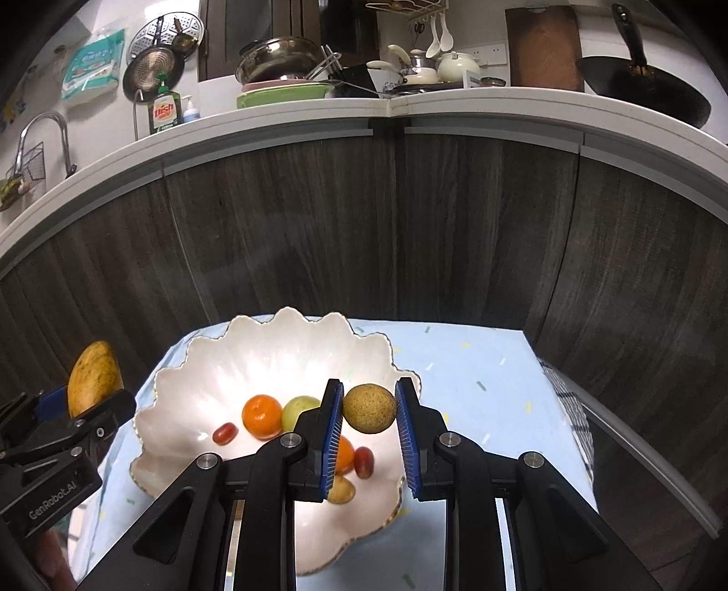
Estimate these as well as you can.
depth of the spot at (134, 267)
36.9 centimetres
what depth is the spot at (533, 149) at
27.9 centimetres
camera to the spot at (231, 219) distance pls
43.6 centimetres
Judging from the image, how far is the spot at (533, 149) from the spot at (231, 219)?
47.6 centimetres
